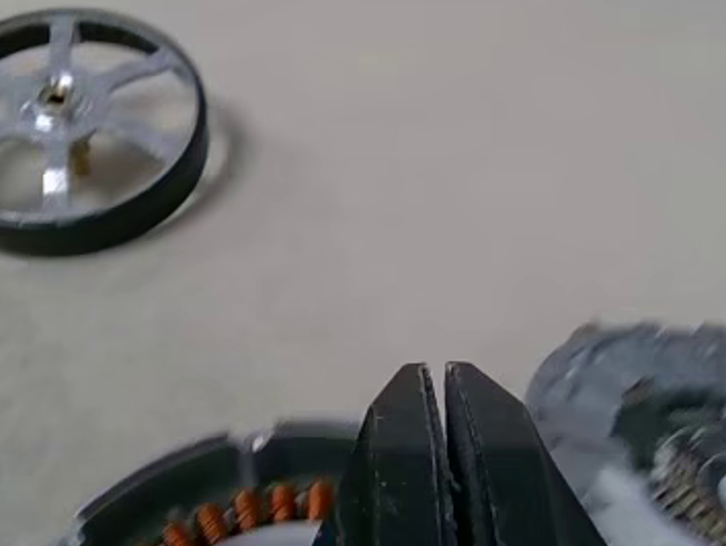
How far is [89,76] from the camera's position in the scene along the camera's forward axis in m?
0.230

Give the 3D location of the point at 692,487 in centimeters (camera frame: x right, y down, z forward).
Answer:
(5.6, 3.6, 13.7)

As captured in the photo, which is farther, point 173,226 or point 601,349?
point 173,226

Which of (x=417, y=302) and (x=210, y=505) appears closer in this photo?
(x=210, y=505)

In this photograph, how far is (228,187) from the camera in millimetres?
232

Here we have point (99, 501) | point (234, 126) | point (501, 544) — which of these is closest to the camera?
point (501, 544)

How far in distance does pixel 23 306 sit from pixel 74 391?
0.035 meters

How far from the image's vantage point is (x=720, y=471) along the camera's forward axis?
14.3cm

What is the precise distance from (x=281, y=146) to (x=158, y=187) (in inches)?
1.78

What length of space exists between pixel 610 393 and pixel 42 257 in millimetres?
147

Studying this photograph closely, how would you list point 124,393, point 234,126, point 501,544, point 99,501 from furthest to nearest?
point 234,126 → point 124,393 → point 99,501 → point 501,544

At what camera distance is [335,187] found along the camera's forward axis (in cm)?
23.0

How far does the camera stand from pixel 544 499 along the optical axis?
0.073 m

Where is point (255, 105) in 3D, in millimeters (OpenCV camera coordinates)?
(-36, -55, 266)

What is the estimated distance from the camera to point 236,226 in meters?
0.218

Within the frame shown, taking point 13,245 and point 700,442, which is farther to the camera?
point 13,245

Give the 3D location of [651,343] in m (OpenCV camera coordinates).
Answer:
(0.058, 0.014, 0.162)

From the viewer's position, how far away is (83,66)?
25.2 cm

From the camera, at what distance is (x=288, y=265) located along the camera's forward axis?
0.673 feet

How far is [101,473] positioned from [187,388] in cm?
2.6

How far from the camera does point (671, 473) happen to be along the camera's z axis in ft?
0.457

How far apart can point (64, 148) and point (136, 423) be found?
0.288 ft

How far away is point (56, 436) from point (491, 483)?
121mm
